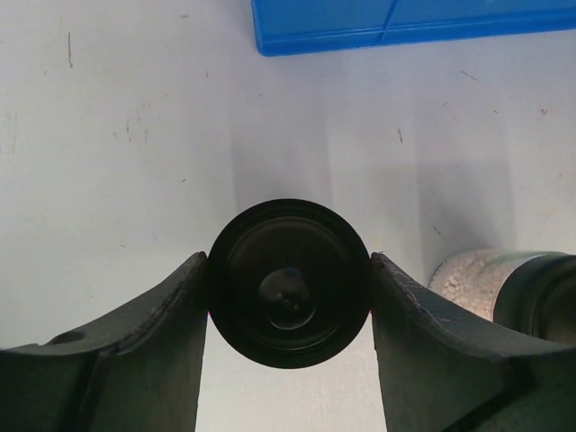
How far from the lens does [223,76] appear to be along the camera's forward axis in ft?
0.893

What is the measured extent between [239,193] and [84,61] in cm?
14.5

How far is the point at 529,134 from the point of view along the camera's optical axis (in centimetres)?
26.8

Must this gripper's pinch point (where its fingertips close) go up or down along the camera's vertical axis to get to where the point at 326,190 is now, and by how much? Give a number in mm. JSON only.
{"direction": "up", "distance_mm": 36}

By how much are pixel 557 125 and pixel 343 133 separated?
15.3 cm

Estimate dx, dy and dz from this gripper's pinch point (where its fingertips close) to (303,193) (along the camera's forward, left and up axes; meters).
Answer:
(0.116, -0.009, 0.033)

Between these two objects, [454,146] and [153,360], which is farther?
[454,146]

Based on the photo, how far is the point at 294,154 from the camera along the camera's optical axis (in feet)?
0.877

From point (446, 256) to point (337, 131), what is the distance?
0.114m

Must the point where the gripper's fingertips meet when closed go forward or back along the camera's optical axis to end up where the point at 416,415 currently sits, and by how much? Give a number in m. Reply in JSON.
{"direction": "back", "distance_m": 0.057}

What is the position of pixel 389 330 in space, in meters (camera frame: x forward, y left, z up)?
(0.117, -0.031, -0.035)

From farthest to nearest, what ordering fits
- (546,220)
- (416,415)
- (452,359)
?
(546,220)
(416,415)
(452,359)

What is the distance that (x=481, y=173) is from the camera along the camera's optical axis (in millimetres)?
266

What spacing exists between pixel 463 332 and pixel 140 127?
253mm

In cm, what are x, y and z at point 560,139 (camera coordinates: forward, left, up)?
(26.7, -19.3, 5.4)

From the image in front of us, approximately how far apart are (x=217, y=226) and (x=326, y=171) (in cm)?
8.3

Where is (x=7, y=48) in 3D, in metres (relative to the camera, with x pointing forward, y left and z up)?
(0.275, 0.198, 0.119)

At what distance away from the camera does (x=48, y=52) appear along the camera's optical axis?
0.275 metres

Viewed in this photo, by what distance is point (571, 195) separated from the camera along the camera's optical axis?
0.865ft

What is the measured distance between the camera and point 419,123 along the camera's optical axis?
26.9cm

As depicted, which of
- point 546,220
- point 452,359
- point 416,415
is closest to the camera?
point 452,359

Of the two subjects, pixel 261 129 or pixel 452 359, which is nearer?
pixel 452 359

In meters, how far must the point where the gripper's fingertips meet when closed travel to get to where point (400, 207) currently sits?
0.140

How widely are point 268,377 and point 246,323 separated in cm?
13.7

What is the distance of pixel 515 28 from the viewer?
0.868ft

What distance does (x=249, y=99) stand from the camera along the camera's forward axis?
10.66 inches
